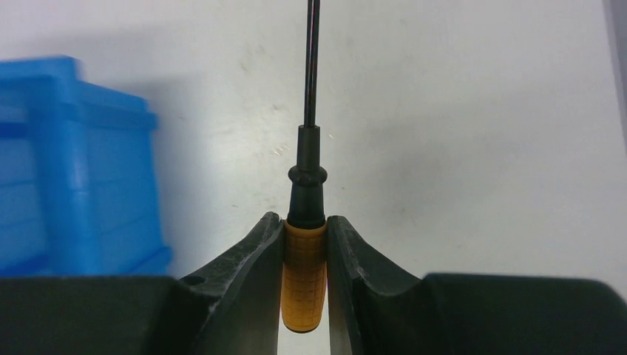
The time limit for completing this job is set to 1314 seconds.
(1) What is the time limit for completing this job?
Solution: The time limit for completing this job is 1314 seconds.
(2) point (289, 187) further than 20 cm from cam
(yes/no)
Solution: Yes.
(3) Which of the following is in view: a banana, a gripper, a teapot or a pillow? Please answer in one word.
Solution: Gripper
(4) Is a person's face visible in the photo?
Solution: No, a person's face is not visible in the photo.
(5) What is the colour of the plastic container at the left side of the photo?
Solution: The plastic container at the left side is blue.
